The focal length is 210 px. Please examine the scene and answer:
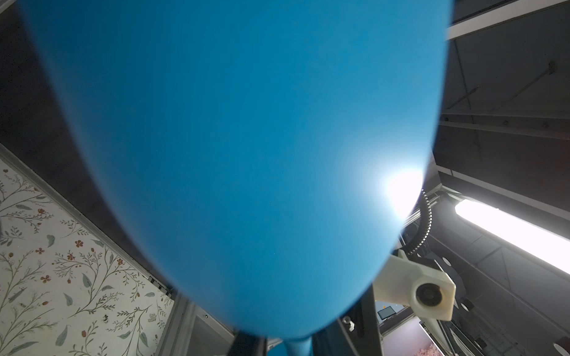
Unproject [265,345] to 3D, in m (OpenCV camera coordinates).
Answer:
(-0.006, 0.051, 0.067)

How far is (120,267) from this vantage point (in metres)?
0.532

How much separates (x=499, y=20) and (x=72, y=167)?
2111mm

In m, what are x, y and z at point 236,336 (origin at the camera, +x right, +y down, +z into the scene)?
(-0.015, 0.047, 0.066)

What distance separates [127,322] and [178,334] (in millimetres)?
146

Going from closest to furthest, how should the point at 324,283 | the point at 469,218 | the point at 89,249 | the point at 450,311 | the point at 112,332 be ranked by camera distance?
1. the point at 324,283
2. the point at 450,311
3. the point at 112,332
4. the point at 89,249
5. the point at 469,218

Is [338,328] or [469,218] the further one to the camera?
[469,218]

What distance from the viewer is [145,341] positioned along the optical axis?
19.03 inches

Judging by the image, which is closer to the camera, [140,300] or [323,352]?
[323,352]

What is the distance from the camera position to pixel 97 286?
0.462 meters

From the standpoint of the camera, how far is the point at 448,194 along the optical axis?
701 millimetres

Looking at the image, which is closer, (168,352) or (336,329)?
(336,329)

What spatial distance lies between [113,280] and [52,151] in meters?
0.331

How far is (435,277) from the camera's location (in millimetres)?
171

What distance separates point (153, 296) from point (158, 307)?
0.096 ft

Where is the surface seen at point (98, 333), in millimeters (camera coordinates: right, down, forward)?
(-370, 290, 418)

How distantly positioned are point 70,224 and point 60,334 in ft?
0.722

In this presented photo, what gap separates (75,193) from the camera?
1.825 feet

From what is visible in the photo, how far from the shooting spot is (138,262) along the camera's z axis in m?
0.636

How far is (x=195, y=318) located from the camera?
65.4 centimetres

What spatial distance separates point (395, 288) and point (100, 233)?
0.701m

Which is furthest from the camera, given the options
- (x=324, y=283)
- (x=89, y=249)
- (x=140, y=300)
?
(x=140, y=300)

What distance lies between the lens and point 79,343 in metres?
0.386
